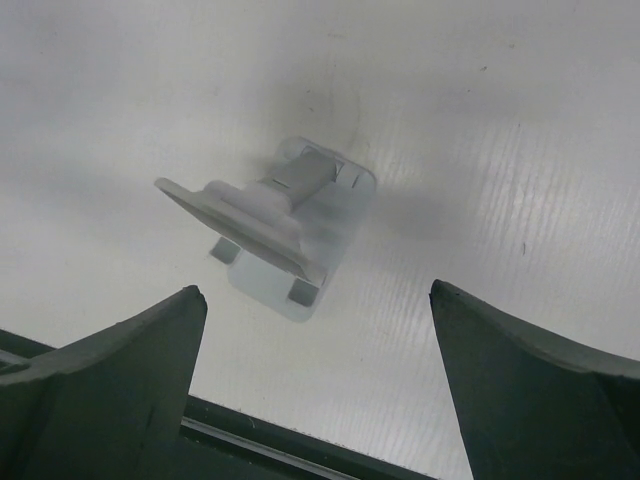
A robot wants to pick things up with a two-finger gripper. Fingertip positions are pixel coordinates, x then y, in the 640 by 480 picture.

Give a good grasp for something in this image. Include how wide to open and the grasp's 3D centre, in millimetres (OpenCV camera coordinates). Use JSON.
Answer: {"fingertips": [[244, 256], [272, 150]], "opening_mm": 51, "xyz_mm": [-29, -18, 180]}

